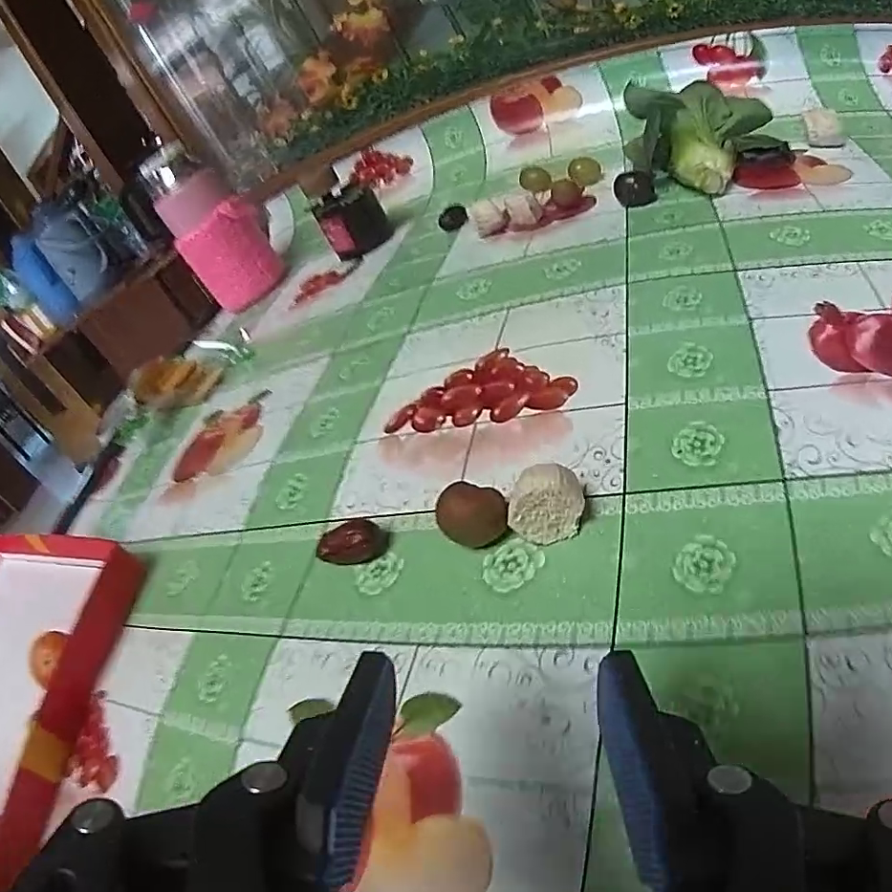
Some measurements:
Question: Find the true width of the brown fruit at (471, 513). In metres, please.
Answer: 0.026 metres

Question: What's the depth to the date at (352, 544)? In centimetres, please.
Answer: 22.7 centimetres

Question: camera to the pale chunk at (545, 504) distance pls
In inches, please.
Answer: 7.7 inches

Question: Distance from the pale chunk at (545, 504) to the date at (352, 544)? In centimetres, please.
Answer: 8.1 centimetres

